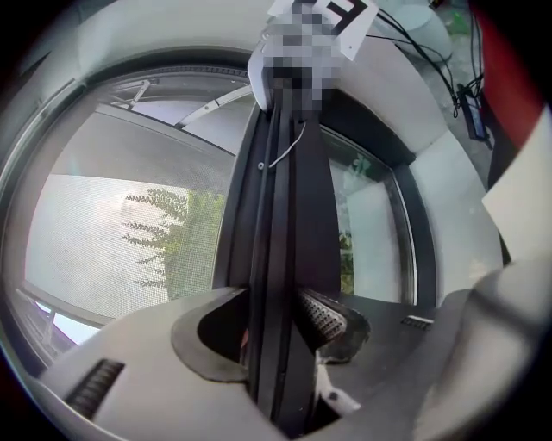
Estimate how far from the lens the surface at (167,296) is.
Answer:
29.4 cm
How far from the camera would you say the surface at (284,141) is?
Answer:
13.6 cm
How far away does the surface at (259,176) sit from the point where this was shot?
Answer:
12.1 cm
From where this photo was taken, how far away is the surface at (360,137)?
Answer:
38.3 cm
